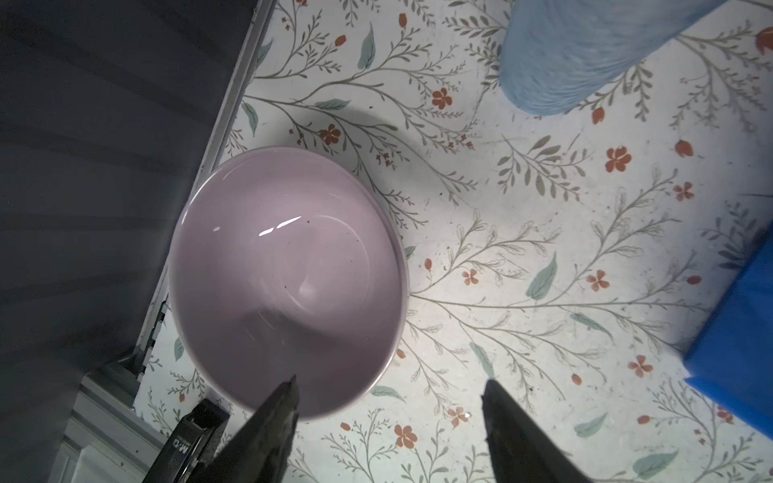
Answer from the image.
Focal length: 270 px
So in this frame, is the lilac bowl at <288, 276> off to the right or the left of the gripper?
left
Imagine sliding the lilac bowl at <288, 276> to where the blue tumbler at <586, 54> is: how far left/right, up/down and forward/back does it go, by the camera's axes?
right: 6.8 inches, up: 4.1 inches, back: 4.5 inches
